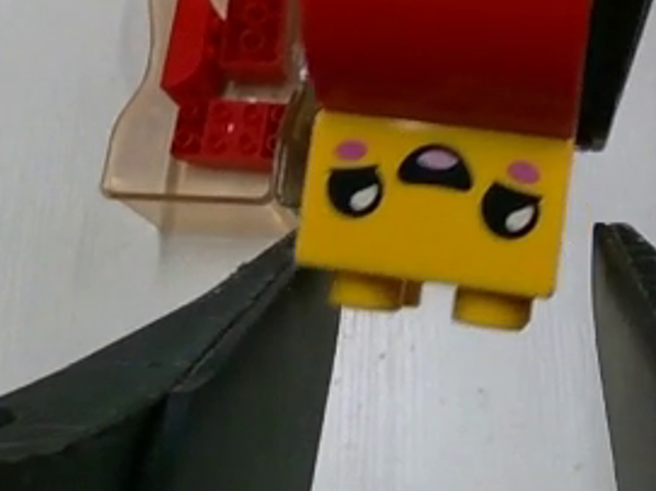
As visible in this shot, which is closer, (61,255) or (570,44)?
(570,44)

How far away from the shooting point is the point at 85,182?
0.53 m

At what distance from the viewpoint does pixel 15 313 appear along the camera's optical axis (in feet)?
1.68

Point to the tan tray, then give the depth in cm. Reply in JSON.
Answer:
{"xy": [131, 180], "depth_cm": 47.0}

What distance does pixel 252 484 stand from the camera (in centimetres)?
10.9

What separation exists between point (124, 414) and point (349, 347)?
15.70 inches

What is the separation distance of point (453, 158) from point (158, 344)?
0.04 meters

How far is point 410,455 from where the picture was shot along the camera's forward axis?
0.46 m

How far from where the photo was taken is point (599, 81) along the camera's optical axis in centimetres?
13.8

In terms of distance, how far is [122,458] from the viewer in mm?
75

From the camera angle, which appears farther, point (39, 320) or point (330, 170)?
point (39, 320)

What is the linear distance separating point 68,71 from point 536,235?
1.569 ft

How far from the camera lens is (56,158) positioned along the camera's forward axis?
1.747 feet

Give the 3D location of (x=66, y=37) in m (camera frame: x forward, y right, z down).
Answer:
(0.553, -0.144, -0.118)

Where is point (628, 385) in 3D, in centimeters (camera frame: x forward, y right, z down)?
(10.8, 3.5, 1.6)

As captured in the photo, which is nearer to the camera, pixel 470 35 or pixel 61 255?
pixel 470 35

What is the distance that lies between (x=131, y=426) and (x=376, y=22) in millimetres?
49

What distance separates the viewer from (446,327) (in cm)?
47.2
